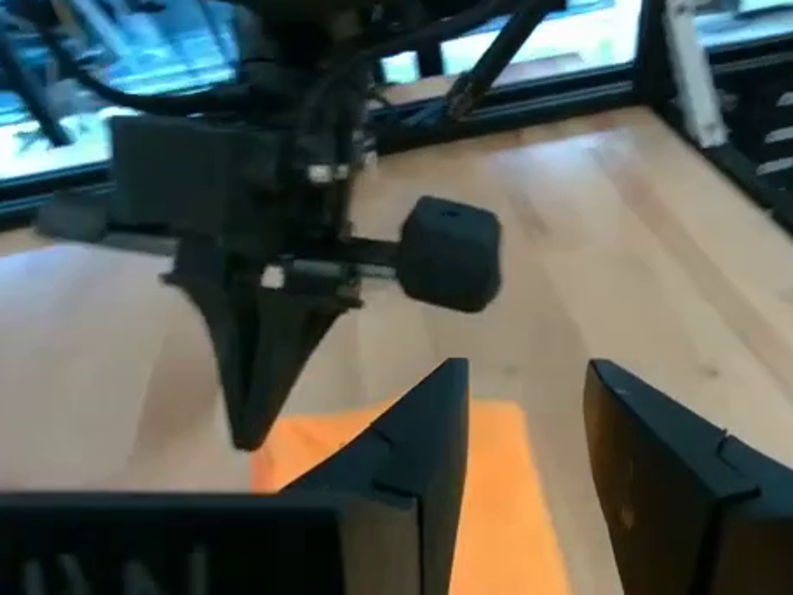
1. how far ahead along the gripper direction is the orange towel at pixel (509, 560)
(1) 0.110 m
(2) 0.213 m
1
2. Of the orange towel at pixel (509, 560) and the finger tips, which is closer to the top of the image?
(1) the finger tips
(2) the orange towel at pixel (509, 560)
1
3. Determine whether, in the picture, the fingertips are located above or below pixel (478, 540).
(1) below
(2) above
2
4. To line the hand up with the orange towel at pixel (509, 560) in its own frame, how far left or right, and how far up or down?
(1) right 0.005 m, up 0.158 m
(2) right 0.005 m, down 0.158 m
2
